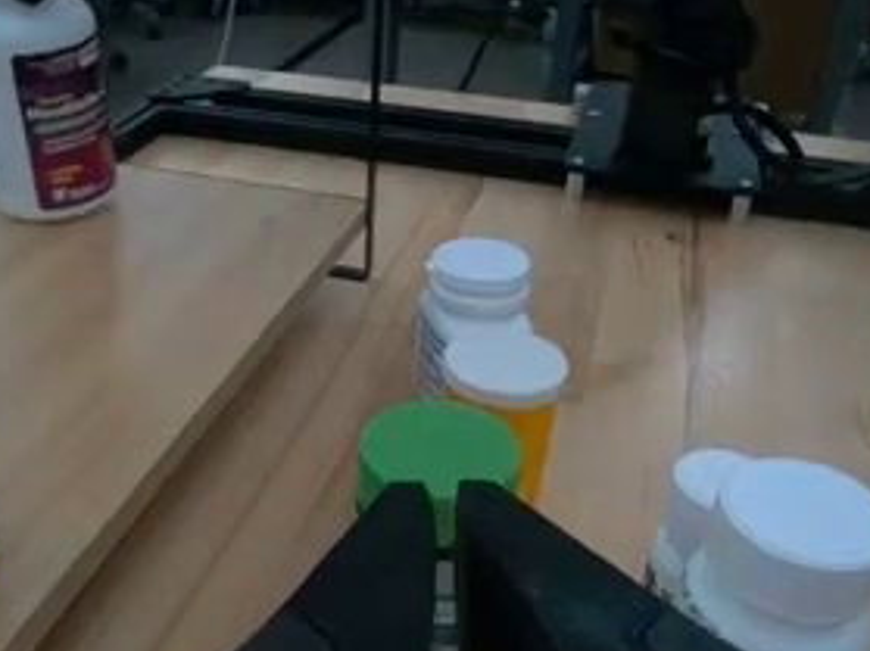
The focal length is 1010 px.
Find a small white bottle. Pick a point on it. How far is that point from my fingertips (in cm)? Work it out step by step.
Where the fingertips would meet: pixel (459, 538), depth ≈ 11.0 cm
Small white bottle: pixel (478, 269), depth ≈ 39.3 cm
Ahead = object depth − fingertip depth = 39.3 − 11.0 = 28.3 cm
Right of the fingertips ≈ 3.4 cm
Down from the fingertips ≈ -5.5 cm
Straight-line distance = √(ahead² + right² + down²) = √(28.3² + 3.4² + (-5.5)²) = 29.0 cm
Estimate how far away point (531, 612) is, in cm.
7.7
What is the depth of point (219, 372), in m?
0.40
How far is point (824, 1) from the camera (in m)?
2.21
